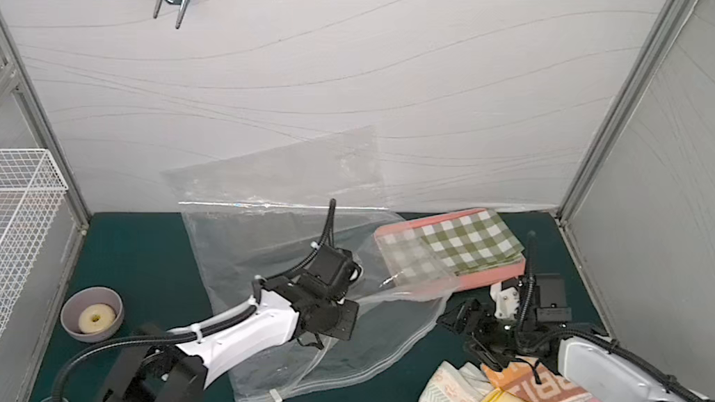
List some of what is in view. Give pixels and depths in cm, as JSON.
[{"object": "grey bowl", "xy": [90, 316], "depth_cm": 100.8}]
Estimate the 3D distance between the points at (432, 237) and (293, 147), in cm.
38.5
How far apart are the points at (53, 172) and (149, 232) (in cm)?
41.5
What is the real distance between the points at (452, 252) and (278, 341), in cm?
64.6
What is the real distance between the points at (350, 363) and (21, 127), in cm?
79.9
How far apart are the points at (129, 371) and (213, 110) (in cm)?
69.1
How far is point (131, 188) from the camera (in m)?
1.210
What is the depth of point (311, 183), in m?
1.215
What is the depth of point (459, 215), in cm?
121.3
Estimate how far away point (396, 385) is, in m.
0.925
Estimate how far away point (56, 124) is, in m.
1.066
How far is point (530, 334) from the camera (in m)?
0.702
